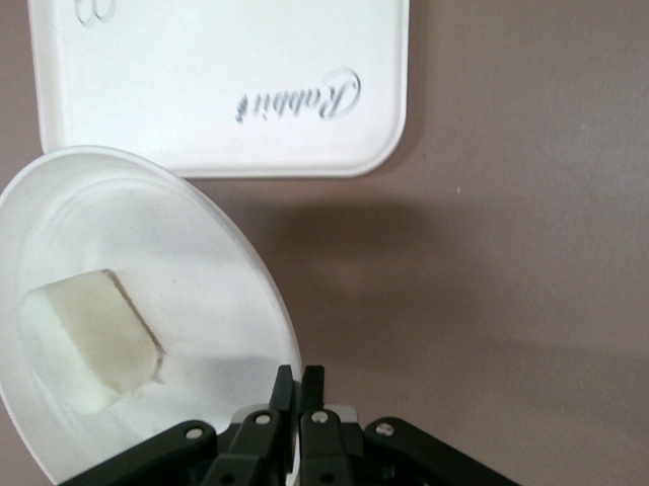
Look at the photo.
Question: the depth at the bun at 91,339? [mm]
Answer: 180 mm

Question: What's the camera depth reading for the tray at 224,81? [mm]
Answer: 264 mm

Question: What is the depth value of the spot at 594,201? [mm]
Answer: 191 mm

